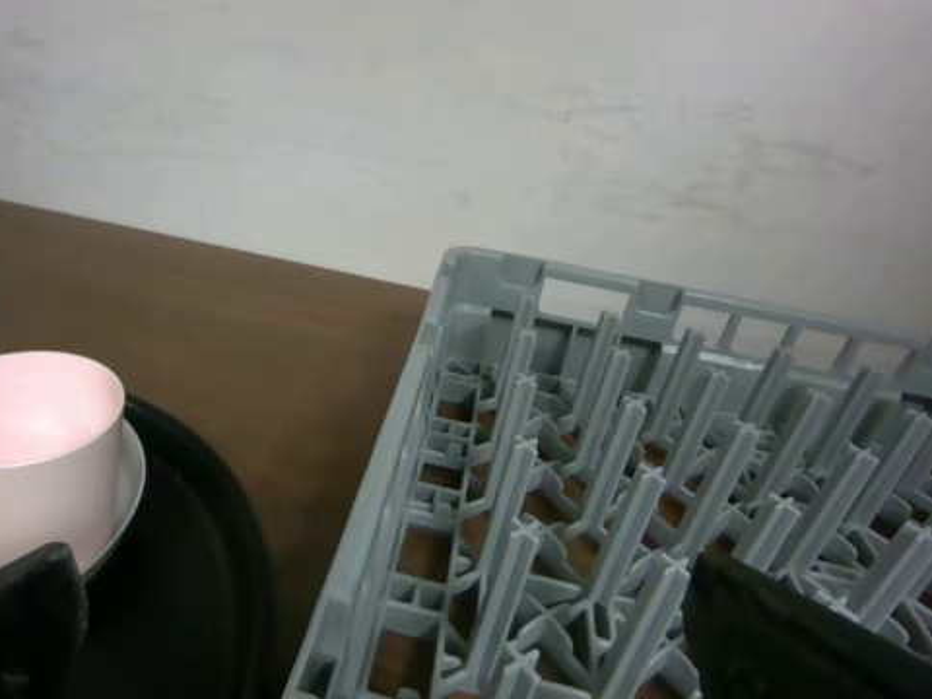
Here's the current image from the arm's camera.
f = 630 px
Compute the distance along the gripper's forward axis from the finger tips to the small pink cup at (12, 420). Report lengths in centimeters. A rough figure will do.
about 17 cm
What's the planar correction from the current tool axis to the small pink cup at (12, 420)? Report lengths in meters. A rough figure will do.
0.16 m left, 0.07 m down
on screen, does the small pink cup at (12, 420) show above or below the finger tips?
above
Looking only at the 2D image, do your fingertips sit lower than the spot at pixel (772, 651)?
no
